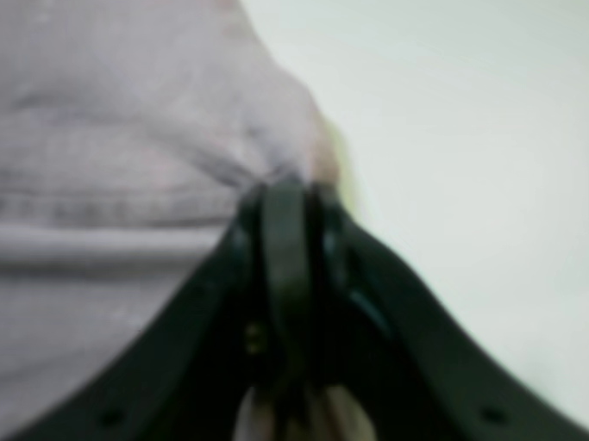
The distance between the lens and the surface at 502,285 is 10.1 cm.
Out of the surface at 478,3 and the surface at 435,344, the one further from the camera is the surface at 478,3.
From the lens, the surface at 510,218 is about 10.5 cm away.
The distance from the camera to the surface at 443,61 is 11.6 cm.
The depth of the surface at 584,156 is 10.8 cm.
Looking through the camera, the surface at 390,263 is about 8.8 cm away.
